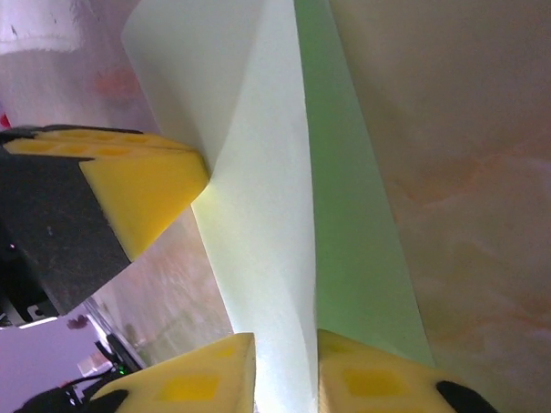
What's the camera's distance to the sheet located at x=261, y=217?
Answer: 11.9cm
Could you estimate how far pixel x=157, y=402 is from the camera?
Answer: 6.0cm
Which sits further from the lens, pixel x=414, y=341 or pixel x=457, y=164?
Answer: pixel x=414, y=341
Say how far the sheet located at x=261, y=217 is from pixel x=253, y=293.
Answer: 4.0cm
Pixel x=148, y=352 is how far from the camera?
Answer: 37.2cm
